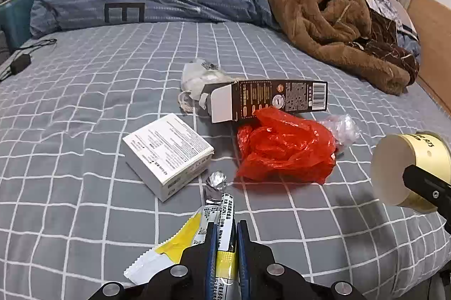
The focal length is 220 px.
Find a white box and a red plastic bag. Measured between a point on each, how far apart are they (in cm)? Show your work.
White box: at (167, 154), depth ≈ 20.3 cm
Red plastic bag: at (284, 147), depth ≈ 19.9 cm
Offset across the image ≈ 11.1 cm
Depth offset = 20.3 - 19.9 = 0.4 cm
Straight-line distance = sqrt(offset across the image^2 + depth offset^2) = sqrt(11.1^2 + 0.4^2) = 11.1 cm
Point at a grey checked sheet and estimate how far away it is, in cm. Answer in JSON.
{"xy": [50, 144], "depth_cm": 22.7}
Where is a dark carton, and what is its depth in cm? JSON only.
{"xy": [263, 100], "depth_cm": 22.9}
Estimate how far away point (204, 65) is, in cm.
31.3
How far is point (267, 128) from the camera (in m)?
0.205
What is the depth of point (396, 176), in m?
0.145
